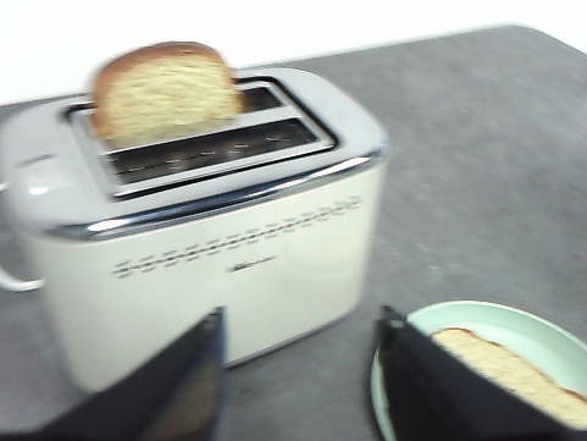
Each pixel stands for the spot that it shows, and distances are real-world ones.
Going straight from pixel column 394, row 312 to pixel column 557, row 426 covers 43.3 cm.
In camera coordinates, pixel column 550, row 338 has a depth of 47.8 cm.
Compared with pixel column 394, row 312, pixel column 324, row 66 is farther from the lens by 39.6 cm.
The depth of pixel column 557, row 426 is 7.7 cm.
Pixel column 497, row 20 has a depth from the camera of 111.0 cm.
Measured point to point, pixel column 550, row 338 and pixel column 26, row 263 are 48.0 cm apart.
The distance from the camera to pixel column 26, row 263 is 52.9 cm.
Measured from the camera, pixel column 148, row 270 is 33.3 cm away.
